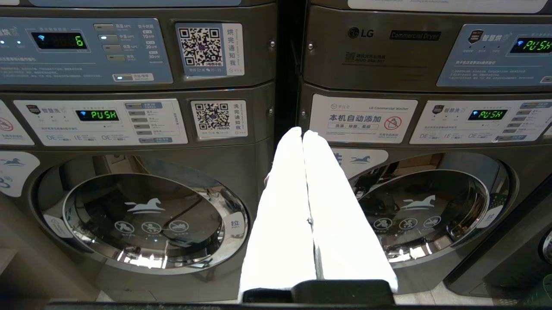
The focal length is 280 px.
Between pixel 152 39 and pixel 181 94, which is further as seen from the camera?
pixel 181 94

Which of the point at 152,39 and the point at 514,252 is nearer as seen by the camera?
the point at 152,39

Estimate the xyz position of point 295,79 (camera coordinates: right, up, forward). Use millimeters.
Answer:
(40, 151, 539)

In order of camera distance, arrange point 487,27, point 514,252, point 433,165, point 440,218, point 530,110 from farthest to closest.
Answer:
point 514,252
point 440,218
point 433,165
point 530,110
point 487,27

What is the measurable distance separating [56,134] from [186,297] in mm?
812

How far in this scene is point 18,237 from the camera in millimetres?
794

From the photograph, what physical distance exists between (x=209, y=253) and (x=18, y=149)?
21.21 inches

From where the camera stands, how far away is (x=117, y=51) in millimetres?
429

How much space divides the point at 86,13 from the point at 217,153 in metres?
0.32

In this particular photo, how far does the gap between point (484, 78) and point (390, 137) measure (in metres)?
0.18

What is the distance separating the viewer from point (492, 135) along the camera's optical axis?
0.58m

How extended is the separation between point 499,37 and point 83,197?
0.90 metres

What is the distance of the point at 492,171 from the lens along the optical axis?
0.67 m

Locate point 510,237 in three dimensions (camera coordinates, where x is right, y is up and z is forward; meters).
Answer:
(0.755, -0.256, 0.896)

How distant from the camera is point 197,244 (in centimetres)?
86.2

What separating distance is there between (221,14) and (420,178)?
571mm

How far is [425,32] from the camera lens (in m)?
0.42

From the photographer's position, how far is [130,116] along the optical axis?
51.4 cm

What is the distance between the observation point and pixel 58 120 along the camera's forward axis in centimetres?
51.1

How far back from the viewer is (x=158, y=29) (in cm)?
41.3

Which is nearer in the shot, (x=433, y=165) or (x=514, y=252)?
(x=433, y=165)

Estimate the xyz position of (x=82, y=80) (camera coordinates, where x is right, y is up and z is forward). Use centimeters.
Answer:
(-31.1, 12.6, 45.8)

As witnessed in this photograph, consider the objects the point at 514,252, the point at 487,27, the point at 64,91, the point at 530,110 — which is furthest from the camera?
the point at 514,252
